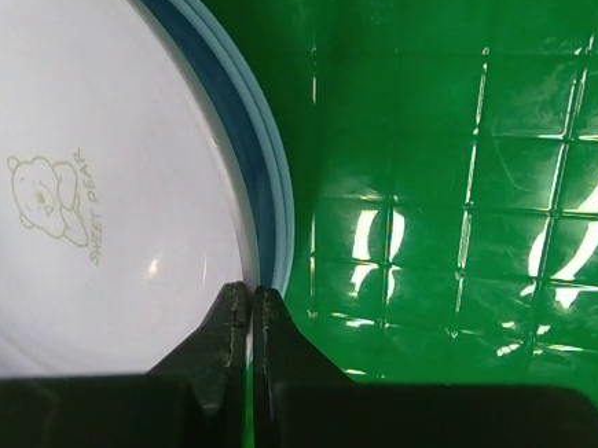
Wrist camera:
Operator: Estimate the distance from the camera to the light blue plates seen at (267, 180). Reply in plain English.
Robot: Looks like 16.5cm.
Operator: What's the depth of the surface at (505, 179) in this frame? Reply in plain English.
Robot: 18.5cm from the camera.
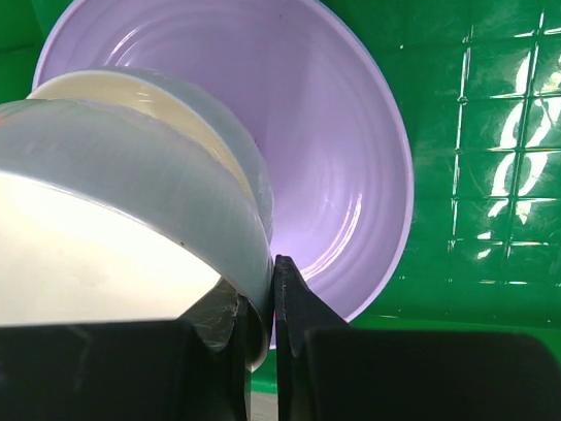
Operator: Estimate the distance from the camera to the surface at (285, 165). Reply in plain English.
Robot: Looks like 20.9cm.
Operator: What's the depth of the green plastic bin seen at (498, 122) in this frame? Reply in plain English.
Robot: 19.1cm from the camera.
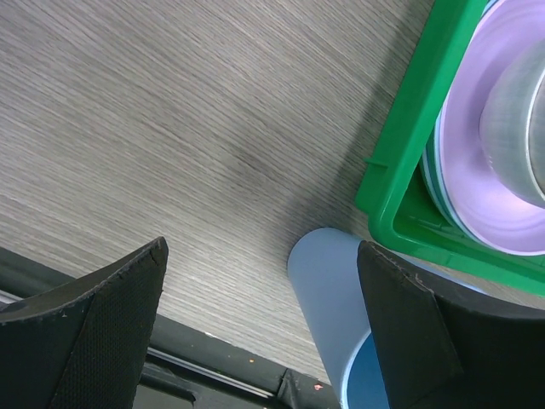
Operator: Estimate the distance from the camera to the cup seen at (332, 294). Reply in plain English.
Robot: Looks like 17.6cm.
Operator: What's the depth of the pale bowl seen at (515, 128) in this frame? Reply in plain English.
Robot: 19.0cm from the camera.
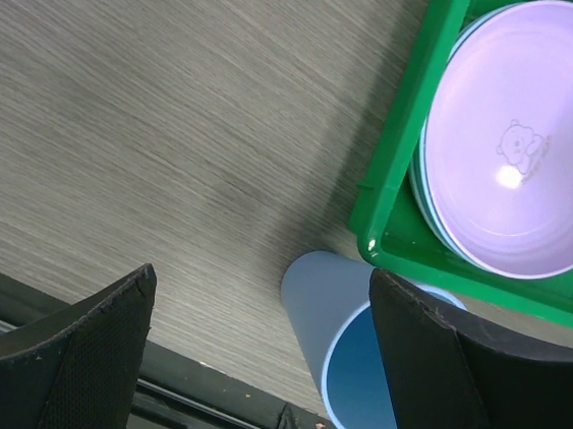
Operator: Estimate the distance from the camera to the blue cup seen at (356, 378). Reply in plain English.
Robot: Looks like 23.8cm.
Operator: What's the depth of the surface at (167, 21) in this frame? Reply in plain English.
Robot: 26.1cm from the camera.
